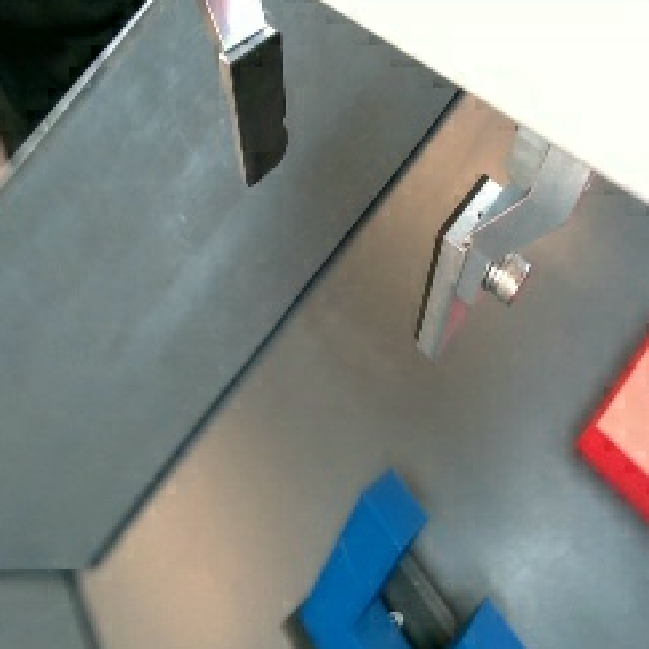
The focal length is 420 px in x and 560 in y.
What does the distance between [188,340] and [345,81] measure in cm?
21.7

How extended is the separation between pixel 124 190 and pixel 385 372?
23.7 centimetres

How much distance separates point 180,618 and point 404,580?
0.180 meters

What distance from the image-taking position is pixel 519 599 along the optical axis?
0.893 ft

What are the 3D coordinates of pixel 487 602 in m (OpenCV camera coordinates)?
(0.084, 0.108, 0.215)

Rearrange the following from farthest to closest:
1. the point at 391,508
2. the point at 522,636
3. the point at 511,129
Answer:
the point at 511,129, the point at 522,636, the point at 391,508

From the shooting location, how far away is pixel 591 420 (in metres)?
0.276

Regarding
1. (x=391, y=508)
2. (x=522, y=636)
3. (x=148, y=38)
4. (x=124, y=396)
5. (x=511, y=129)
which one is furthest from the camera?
(x=511, y=129)

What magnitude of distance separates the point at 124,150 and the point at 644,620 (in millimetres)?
430

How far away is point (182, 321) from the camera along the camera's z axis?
0.351 metres

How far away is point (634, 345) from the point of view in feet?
0.972

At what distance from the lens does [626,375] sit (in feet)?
0.861

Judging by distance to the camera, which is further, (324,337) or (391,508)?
(324,337)

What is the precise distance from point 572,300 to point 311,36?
0.264 meters

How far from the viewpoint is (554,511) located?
28.1cm

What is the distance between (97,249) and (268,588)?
0.791 feet

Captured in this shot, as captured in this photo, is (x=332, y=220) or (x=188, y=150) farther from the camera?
(x=332, y=220)

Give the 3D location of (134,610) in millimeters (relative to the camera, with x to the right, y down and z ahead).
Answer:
(-157, 177, 339)

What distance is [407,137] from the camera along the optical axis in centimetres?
38.3

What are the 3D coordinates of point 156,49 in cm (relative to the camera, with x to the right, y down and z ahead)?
(-13.2, -16.2, 32.3)

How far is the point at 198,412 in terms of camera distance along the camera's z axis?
0.363 m

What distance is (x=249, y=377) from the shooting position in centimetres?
37.1

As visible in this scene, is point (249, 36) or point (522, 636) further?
point (522, 636)
